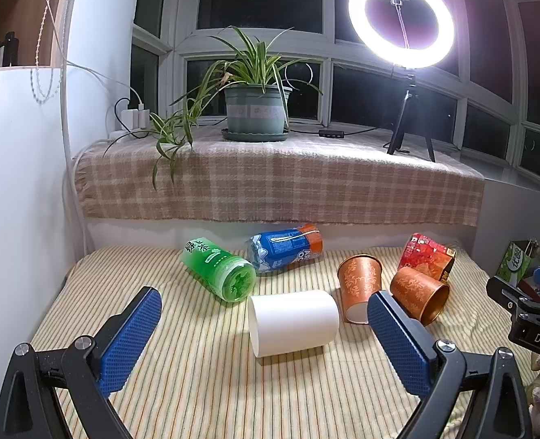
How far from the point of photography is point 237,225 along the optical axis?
1.528 feet

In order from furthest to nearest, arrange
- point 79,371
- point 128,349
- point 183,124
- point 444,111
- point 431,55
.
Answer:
point 444,111
point 431,55
point 183,124
point 128,349
point 79,371

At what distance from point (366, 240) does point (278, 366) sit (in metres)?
0.334

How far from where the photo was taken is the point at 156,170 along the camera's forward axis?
40.6cm

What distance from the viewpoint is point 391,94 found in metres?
1.049

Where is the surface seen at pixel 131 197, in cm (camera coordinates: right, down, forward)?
(-26.4, -4.2, 42.4)

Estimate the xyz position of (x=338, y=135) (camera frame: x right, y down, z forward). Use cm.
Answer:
(18.6, -22.6, 63.1)

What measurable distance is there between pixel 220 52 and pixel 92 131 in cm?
74.5

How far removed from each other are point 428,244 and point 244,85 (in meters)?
0.452

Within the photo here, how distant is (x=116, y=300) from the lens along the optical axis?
1.061 ft

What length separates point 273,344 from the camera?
241 millimetres

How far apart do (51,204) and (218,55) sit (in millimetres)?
938

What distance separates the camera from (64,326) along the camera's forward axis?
25.2 centimetres

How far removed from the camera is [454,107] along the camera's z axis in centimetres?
106.3

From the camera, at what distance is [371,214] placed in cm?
46.9

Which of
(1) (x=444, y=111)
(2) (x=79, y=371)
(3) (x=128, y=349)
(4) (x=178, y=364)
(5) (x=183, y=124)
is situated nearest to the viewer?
(2) (x=79, y=371)

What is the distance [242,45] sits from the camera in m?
0.918

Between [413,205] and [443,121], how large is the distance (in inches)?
42.93

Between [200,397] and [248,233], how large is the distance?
312 mm

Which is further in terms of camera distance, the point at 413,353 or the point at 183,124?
the point at 183,124

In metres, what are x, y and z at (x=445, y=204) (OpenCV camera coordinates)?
(0.400, -0.035, 0.468)

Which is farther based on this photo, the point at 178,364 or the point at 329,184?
the point at 329,184

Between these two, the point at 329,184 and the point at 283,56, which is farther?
the point at 283,56
